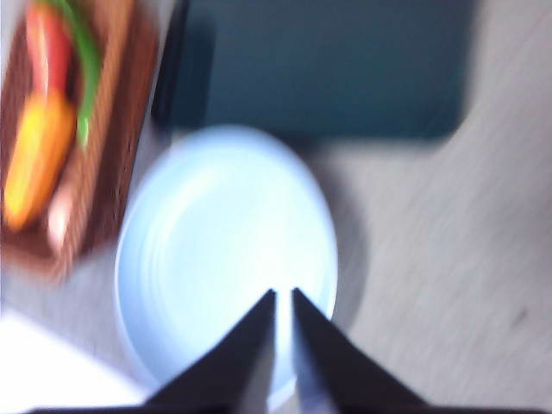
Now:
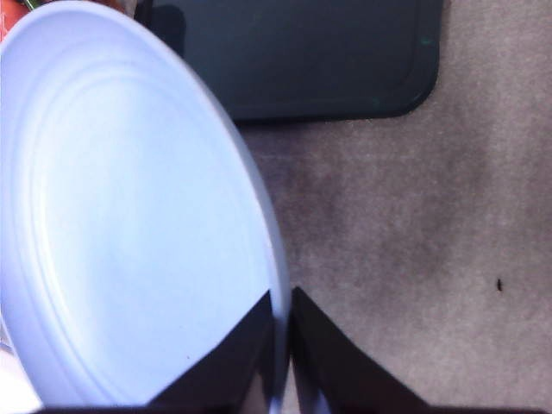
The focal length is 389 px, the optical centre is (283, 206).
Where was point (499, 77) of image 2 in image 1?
[529, 118]
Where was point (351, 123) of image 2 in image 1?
[379, 152]
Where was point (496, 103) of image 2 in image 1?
[524, 144]
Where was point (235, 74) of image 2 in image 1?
[267, 92]
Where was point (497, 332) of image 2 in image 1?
[511, 365]
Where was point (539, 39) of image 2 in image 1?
out of view
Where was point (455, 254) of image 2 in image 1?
[475, 288]
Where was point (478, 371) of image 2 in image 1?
[490, 400]
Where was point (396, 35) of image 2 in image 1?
[429, 68]
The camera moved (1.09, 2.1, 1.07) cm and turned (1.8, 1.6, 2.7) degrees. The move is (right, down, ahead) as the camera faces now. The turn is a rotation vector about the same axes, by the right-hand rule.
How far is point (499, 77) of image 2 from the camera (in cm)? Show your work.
In image 1: (529, 118)
Lens distortion: small
Without the rotation = (529, 118) rotated by (-1.8, -1.6, -2.7) degrees = (508, 121)
Disparity in y = 121 - 77 = 44 px
Pixels from centre = 121 - 206 = -85 px
Depth = (focal length · move down - pixels from centre · move ahead) / disparity = (389 · 2.1 - (-85) · 1.07) / 44 = (816.9 - (-90.95)) / 44 = 907.85 / 44 = 20.6 cm
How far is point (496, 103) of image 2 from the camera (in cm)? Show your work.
In image 1: (524, 144)
Lens distortion: small
Without the rotation = (524, 144) rotated by (-1.8, -1.6, -2.7) degrees = (505, 147)
Disparity in y = 147 - 103 = 44 px
Pixels from centre = 147 - 206 = -59 px
Depth = (focal length · move down - pixels from centre · move ahead) / disparity = (389 · 2.1 - (-59) · 1.07) / 44 = (816.9 - (-63.13)) / 44 = 880.03 / 44 = 20.0 cm
